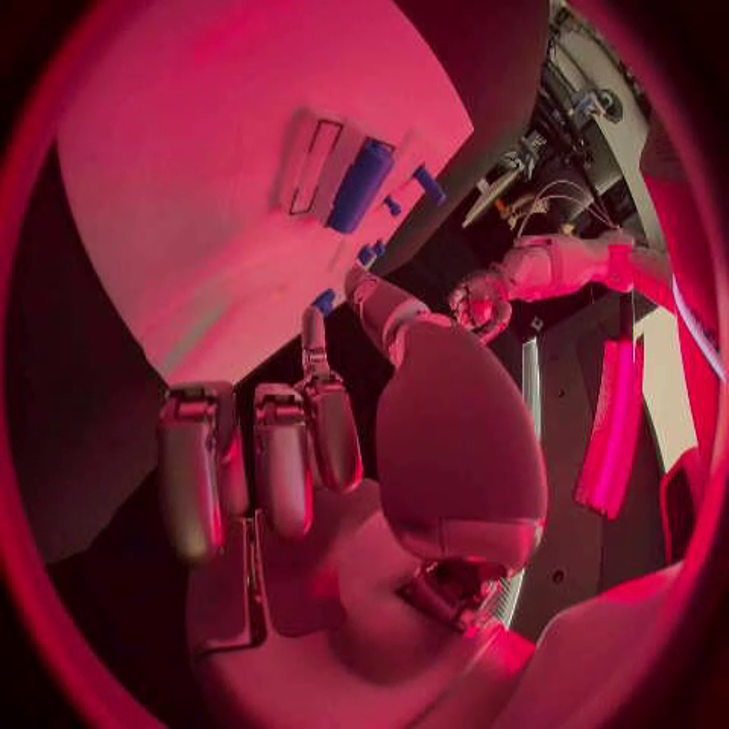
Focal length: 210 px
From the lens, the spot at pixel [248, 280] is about fifteen centimetres away.
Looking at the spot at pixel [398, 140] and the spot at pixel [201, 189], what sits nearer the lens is the spot at pixel [201, 189].
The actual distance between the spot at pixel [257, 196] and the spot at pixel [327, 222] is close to six centimetres.
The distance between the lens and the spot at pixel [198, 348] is sixteen centimetres.
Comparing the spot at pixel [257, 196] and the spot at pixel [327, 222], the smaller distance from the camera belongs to the spot at pixel [257, 196].
